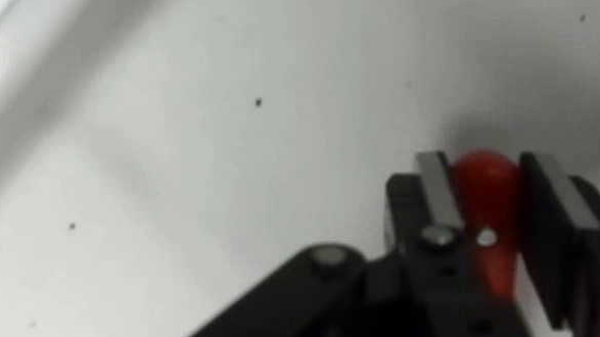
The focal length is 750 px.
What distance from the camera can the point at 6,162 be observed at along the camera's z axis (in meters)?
0.186

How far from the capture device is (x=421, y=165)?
6.37 inches

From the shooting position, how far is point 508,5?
16.6 cm

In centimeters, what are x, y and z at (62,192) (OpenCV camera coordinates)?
(-5.9, 0.6, 19.1)

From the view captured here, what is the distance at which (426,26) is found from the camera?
0.169 metres

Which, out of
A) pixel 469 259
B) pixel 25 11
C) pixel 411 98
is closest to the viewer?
pixel 469 259

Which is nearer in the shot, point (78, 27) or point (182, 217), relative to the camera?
point (78, 27)

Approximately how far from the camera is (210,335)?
0.102 metres

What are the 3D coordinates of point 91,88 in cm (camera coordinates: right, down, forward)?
(-4.9, -1.9, 18.0)

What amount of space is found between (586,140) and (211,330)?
4.38 inches

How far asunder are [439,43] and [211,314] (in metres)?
0.091

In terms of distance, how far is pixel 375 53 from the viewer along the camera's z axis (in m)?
0.172

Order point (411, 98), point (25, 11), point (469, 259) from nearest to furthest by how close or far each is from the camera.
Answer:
point (469, 259) < point (25, 11) < point (411, 98)

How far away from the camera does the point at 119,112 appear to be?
0.183m

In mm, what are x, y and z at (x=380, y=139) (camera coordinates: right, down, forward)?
(19, -7, 179)

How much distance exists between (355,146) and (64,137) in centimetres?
7.0

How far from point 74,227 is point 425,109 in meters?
0.093

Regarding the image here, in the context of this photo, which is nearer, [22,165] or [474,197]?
[474,197]

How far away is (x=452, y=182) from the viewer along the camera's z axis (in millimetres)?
152

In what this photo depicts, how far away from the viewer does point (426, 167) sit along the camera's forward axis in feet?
0.530

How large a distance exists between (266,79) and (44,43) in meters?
0.049

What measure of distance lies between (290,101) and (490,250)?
58mm

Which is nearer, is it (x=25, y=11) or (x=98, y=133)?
(x=25, y=11)
